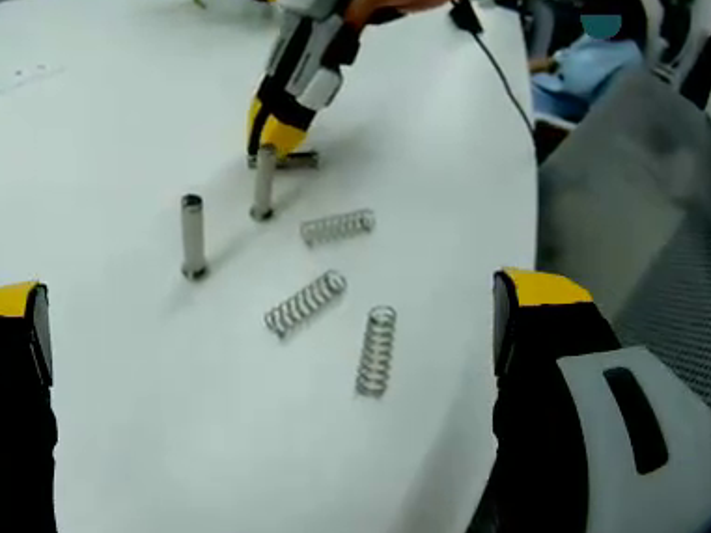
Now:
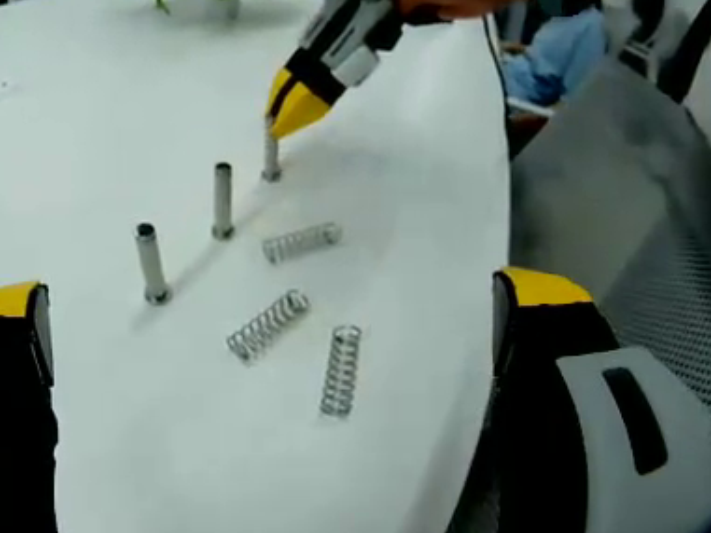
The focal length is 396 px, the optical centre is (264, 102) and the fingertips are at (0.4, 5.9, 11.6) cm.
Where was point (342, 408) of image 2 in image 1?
[378, 388]
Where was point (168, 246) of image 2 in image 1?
[210, 221]
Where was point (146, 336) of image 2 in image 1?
[180, 314]
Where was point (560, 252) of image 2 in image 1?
[584, 255]
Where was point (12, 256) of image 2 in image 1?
[30, 244]
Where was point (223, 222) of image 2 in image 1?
[261, 204]
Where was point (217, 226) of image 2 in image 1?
[256, 207]
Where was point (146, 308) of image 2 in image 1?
[182, 284]
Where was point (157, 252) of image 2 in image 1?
[201, 224]
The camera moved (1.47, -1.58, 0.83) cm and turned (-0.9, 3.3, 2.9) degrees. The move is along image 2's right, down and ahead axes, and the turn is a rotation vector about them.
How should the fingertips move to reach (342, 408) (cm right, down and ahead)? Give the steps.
Same point in image 1: (378, 388)
Lens distortion: too large to triangulate
Depth by eye ≈ 15.6 cm
Right of the camera ≈ 4.0 cm
Down from the camera ≈ 15.8 cm
Offset = (right, down, depth) - fingertips = (4.0, 15.8, 15.6) - (0.4, 5.9, 11.6) = (3.6, 9.9, 4.0) cm
Would the fingertips close on that exact spot? no
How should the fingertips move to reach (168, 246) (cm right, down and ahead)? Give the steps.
Same point in image 1: (210, 221)
Lens distortion: too large to triangulate
Depth by eye ≈ 25.8 cm
Right of the camera ≈ -6.7 cm
Down from the camera ≈ 10.1 cm
Offset = (right, down, depth) - fingertips = (-6.7, 10.1, 25.8) - (0.4, 5.9, 11.6) = (-7.1, 4.2, 14.2) cm
Would the fingertips close on that exact spot? no
